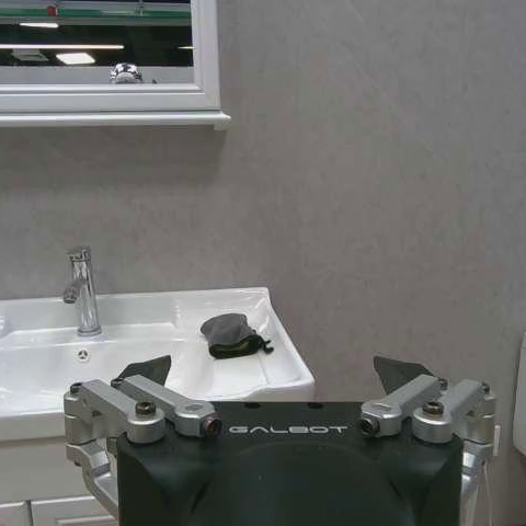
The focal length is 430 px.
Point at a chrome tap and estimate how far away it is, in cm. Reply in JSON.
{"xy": [78, 293], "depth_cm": 82.9}
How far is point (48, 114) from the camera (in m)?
0.81
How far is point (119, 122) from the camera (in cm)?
82.8
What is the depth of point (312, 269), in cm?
104.3
